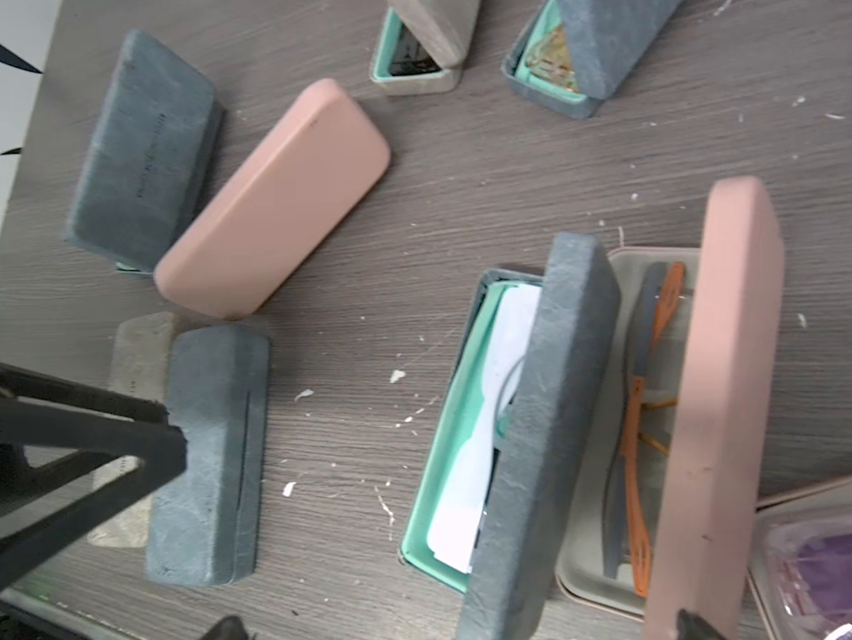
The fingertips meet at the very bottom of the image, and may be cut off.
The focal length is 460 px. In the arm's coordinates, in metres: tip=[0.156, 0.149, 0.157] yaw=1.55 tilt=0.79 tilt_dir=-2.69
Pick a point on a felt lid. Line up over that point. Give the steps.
Felt lid: at (533, 483)
Spot straight below the gripper: (601, 552)
Offset right in the image ~ -0.010 m
Offset up in the image ~ 0.029 m
Image right, in the arm's axes = (cos(yaw), sin(yaw)) = (cos(1.55), sin(1.55)) = (0.021, 1.000)
Image up, in the arm's axes = (-sin(yaw), cos(yaw)) = (-1.000, 0.021)
Move = offset right * image right + offset up * image up = -0.010 * (0.021, 1.000) + 0.029 * (-1.000, 0.021) = (-0.029, -0.009) m
Target = tip + move = (0.156, 0.149) + (-0.029, -0.009) = (0.127, 0.140) m
Distance to move = sqrt((-0.029)**2 + (-0.009)**2) = 0.030 m
Lined up to begin with (within 0.02 m)? 0.030 >= 0.02, so no
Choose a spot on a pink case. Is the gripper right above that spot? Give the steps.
Pink case: at (317, 161)
Spot straight below the gripper: (601, 552)
Offset right in the image ~ -0.142 m
Offset up in the image ~ 0.200 m
Image right, in the arm's axes = (cos(yaw), sin(yaw)) = (cos(1.55), sin(1.55)) = (0.021, 1.000)
Image up, in the arm's axes = (-sin(yaw), cos(yaw)) = (-1.000, 0.021)
Move = offset right * image right + offset up * image up = -0.142 * (0.021, 1.000) + 0.200 * (-1.000, 0.021) = (-0.203, -0.138) m
Target = tip + move = (0.156, 0.149) + (-0.203, -0.138) = (-0.047, 0.011) m
Distance to move = sqrt((-0.203)**2 + (-0.138)**2) = 0.245 m
Lined up (within 0.02 m)? 0.245 >= 0.02, so no
